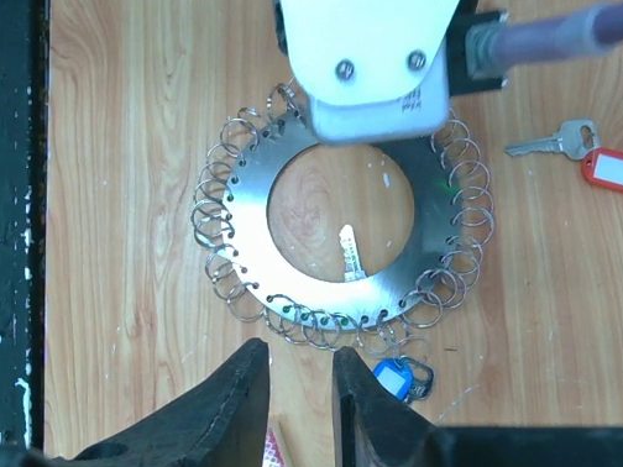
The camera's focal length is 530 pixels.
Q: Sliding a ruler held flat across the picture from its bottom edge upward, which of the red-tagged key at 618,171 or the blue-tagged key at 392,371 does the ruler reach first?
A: the blue-tagged key
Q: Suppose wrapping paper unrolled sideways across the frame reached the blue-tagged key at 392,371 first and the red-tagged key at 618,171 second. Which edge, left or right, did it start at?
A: left
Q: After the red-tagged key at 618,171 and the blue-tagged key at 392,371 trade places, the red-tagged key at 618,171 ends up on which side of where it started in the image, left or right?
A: left
